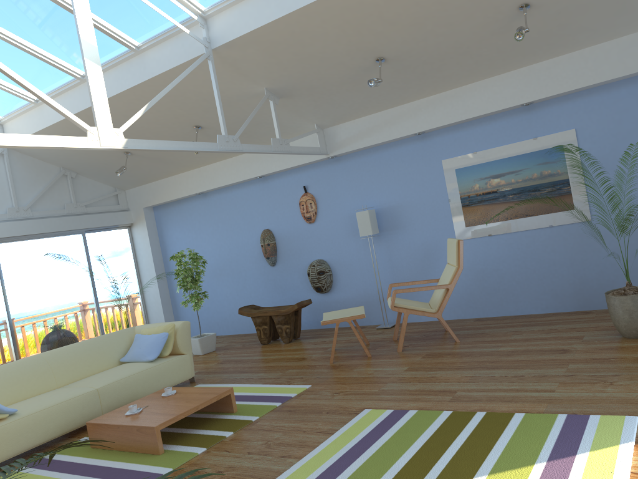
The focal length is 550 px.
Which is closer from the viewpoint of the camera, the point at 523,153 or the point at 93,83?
the point at 93,83

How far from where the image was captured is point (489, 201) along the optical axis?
6094 mm

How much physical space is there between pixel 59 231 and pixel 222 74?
390cm

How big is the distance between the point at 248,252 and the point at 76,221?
2632mm

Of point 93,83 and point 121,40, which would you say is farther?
point 121,40

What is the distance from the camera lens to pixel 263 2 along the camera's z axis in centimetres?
501

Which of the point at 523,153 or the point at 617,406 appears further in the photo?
the point at 523,153

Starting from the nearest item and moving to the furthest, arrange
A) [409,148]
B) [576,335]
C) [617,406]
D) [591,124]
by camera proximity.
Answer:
[617,406] → [576,335] → [591,124] → [409,148]

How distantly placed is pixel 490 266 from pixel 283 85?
3.03 metres

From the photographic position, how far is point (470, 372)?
4.36 m

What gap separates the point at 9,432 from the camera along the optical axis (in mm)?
4139

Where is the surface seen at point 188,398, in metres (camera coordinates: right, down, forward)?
(-1.03, 1.25, 4.35)

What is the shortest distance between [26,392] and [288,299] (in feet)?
11.9

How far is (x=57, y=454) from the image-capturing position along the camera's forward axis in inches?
166

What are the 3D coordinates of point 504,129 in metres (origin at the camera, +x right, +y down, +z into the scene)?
(1.99, -1.18, 5.93)

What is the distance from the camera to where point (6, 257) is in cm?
740

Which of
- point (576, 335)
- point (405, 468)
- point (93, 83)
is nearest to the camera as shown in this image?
point (405, 468)

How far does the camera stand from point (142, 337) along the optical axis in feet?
18.8

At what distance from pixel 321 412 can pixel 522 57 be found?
3873 millimetres

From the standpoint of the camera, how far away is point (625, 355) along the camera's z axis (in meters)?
4.07

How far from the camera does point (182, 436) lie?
4078 mm

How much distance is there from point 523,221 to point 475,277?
0.83m

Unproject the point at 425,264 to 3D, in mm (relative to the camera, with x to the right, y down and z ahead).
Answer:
(1275, 301, 6594)
